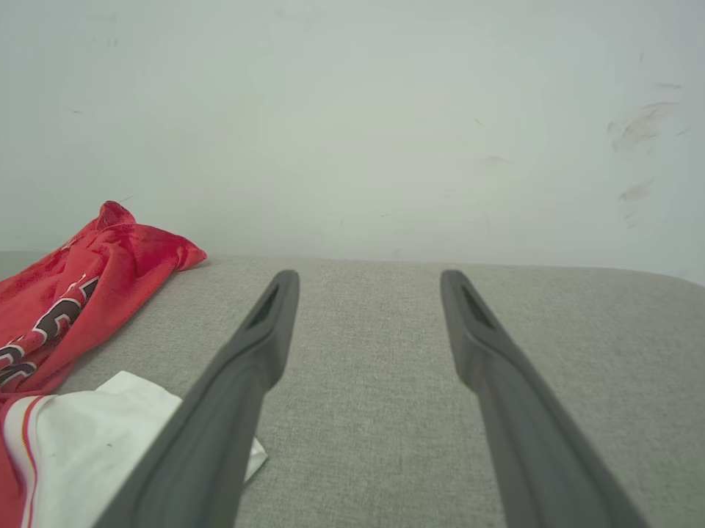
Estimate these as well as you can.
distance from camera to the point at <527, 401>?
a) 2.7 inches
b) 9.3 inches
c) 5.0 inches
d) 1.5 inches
a

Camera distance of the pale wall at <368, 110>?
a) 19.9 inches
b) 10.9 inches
a

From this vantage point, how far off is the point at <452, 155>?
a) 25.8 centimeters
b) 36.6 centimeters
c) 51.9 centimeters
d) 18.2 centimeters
c

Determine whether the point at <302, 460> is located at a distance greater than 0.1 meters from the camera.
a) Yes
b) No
a

